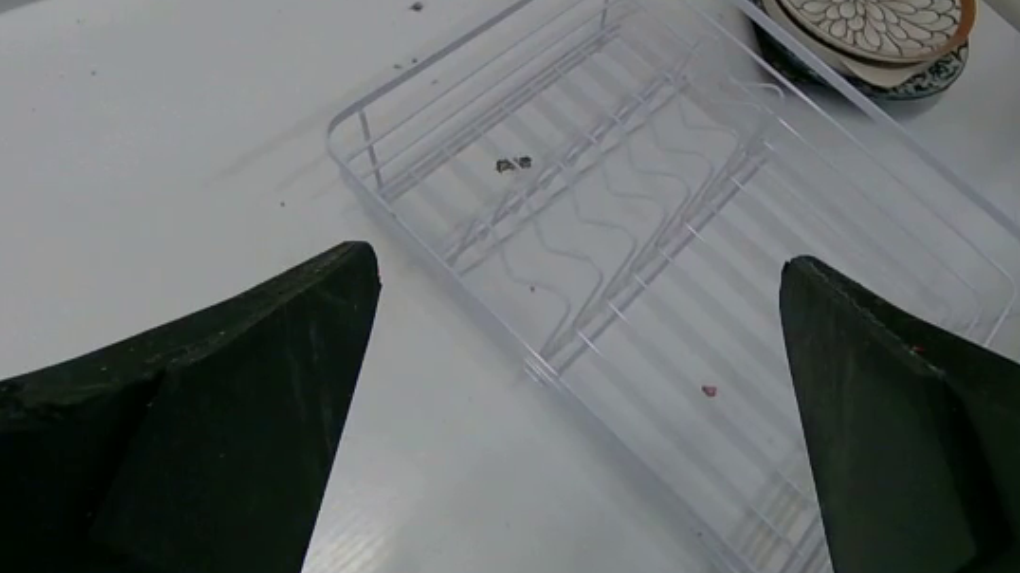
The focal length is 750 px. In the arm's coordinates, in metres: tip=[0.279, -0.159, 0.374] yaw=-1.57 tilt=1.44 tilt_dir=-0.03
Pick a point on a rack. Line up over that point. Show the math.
Rack: pixel (601, 171)
Going straight down, the gripper lands at: (465, 518)
Offset right in the picture ≈ 0.080 m
Offset up in the picture ≈ 0.256 m
Picture right, in the arm's axes = (cos(yaw), sin(yaw)) = (cos(-1.57), sin(-1.57)) = (0.001, -1.000)
Picture up, in the arm's axes = (-sin(yaw), cos(yaw)) = (1.000, 0.001)
Move = offset right × picture right + offset up × picture up = 0.080 × (0.001, -1.000) + 0.256 × (1.000, 0.001) = (0.256, -0.080) m
Goal = tip + move = (0.279, -0.159) + (0.256, -0.080) = (0.535, -0.239) m
Length of the move = √(0.256² + (-0.080)²) = 0.268 m
Lined up before the move (within 0.02 m)? 0.268 ≥ 0.02, so no
